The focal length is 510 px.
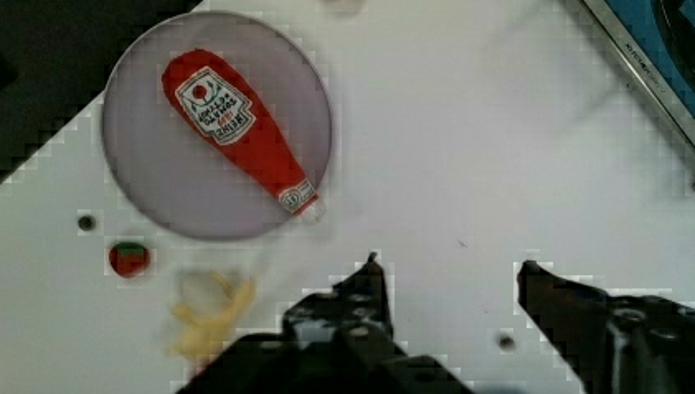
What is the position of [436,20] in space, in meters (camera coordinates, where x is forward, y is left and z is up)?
(0.558, -0.098, 0.194)

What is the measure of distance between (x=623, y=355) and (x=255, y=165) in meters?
0.423

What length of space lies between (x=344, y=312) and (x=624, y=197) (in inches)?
20.84

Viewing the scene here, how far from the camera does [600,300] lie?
0.438 feet

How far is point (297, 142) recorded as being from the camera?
54.7 cm

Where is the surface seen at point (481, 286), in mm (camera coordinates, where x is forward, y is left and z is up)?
(557, -146, -98)

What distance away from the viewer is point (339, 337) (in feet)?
0.355

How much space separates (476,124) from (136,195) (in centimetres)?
37.7

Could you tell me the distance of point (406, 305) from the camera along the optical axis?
0.558 metres

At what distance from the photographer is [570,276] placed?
0.554 metres

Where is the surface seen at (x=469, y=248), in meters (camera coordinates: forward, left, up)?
(0.559, -0.134, -0.056)

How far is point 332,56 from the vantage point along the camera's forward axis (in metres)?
0.559

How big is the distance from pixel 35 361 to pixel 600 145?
0.662 m

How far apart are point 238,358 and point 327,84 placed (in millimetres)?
483

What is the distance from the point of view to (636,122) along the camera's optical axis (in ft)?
1.824

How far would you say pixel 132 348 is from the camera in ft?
1.845

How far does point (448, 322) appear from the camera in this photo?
1.824ft

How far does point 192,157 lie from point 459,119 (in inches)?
11.73
